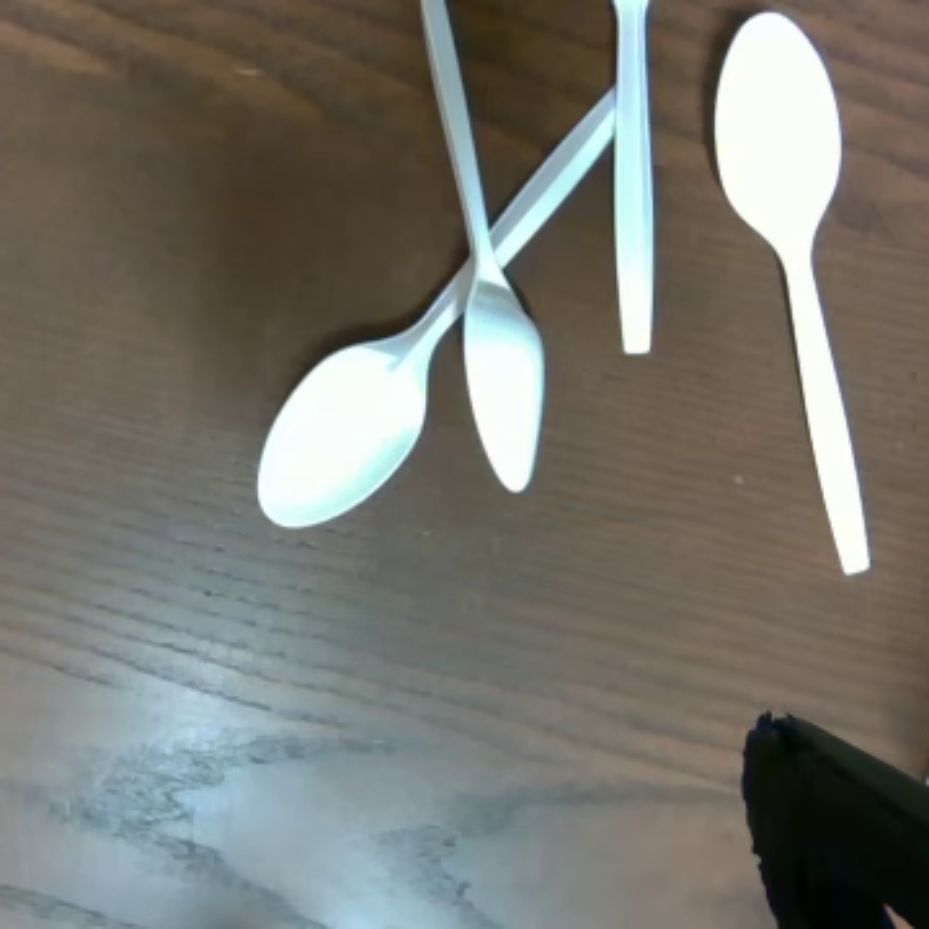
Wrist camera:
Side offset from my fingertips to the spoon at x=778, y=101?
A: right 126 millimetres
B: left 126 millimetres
A: right 126 millimetres
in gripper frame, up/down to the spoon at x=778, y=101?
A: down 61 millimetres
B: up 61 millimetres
B: up 61 millimetres
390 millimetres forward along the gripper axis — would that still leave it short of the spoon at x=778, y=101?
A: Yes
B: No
B: No
